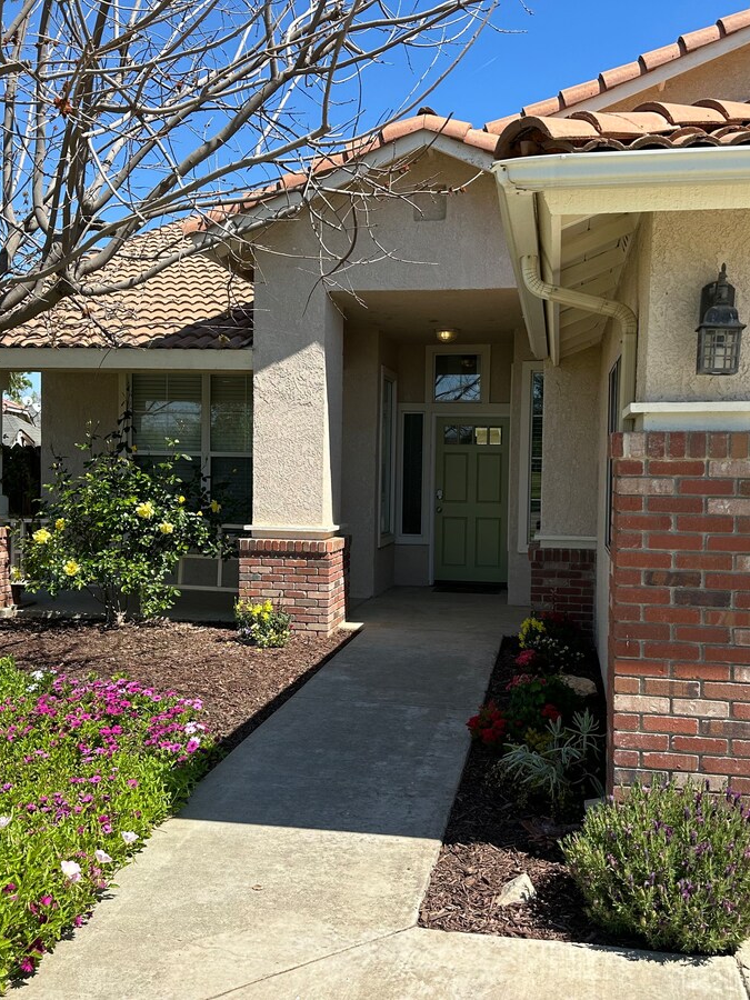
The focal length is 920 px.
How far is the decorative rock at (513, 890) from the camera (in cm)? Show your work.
Endpoints: (495, 902), (533, 883)
Physical size ≈ 17.2 cm
Apparent size = √((533 − 495)² + (902 − 883)²) = 42 px
Distance from the camera = focal length × physical size ÷ apparent size = 920 × 17.2 ÷ 42 = 376.8 cm
